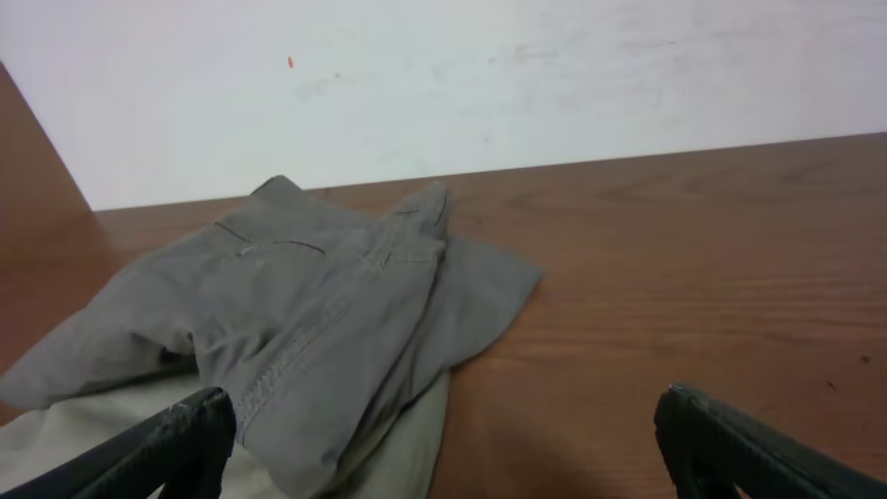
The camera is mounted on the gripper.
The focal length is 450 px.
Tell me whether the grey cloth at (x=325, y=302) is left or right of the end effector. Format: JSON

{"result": "left"}

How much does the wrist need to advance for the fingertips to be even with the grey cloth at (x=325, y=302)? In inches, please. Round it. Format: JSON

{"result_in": 6}

